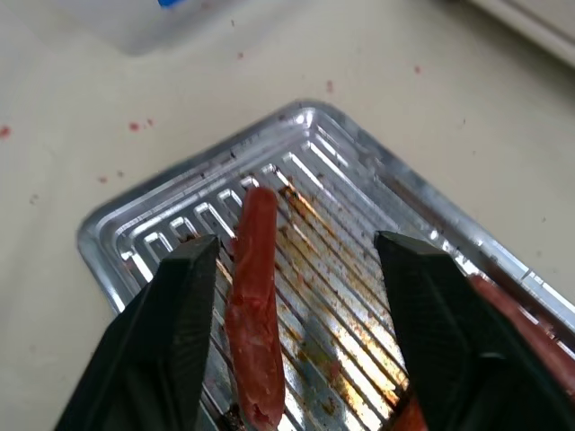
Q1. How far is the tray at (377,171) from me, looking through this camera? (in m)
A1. It's 0.18 m away.

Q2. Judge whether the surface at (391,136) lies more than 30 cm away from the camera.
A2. no

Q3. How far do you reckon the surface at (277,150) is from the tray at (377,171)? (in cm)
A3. Estimated: 5 cm.

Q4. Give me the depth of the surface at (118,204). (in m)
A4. Estimated at 0.15 m.

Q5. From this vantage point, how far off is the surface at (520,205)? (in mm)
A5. Maybe 191 mm.

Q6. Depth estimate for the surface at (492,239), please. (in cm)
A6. 16 cm or so.

